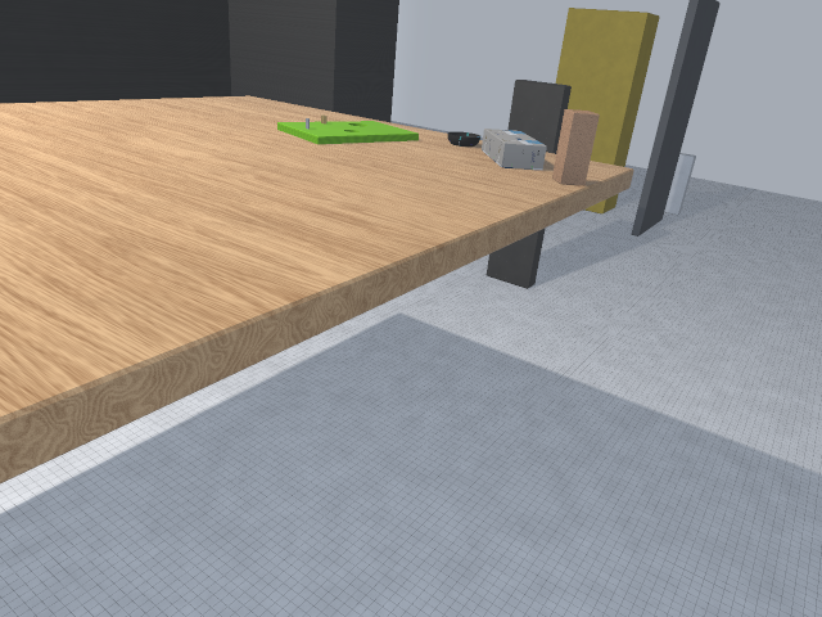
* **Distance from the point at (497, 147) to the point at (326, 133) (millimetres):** 245
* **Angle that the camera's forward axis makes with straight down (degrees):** 66
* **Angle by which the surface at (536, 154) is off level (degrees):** 90
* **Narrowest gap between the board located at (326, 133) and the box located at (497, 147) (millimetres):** 103
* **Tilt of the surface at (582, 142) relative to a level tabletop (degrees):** 90
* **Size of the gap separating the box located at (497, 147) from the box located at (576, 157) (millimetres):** 47
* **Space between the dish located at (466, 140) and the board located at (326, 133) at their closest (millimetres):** 44
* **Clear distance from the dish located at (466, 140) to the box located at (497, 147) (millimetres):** 20
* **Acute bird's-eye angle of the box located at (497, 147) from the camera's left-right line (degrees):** 84
